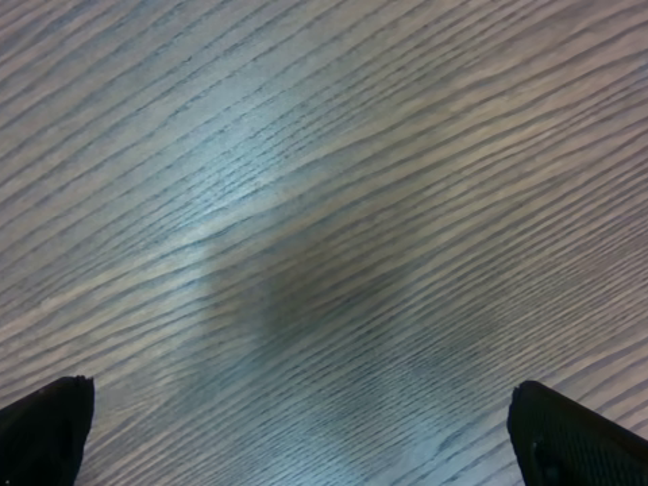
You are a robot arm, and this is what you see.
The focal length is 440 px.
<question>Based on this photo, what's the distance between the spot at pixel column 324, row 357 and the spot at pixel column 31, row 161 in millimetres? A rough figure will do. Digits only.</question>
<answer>174</answer>
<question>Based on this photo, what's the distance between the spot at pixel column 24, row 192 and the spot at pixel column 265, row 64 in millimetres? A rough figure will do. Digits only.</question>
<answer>133</answer>
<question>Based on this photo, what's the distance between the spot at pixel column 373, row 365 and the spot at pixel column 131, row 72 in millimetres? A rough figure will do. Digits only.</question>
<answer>189</answer>
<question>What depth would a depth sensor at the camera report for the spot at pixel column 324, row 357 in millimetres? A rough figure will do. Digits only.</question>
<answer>225</answer>
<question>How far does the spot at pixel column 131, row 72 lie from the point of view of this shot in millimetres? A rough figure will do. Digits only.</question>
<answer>205</answer>
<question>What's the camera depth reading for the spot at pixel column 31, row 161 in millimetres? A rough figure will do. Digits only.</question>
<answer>205</answer>
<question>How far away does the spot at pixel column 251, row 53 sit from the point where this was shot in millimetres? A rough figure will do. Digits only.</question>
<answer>209</answer>
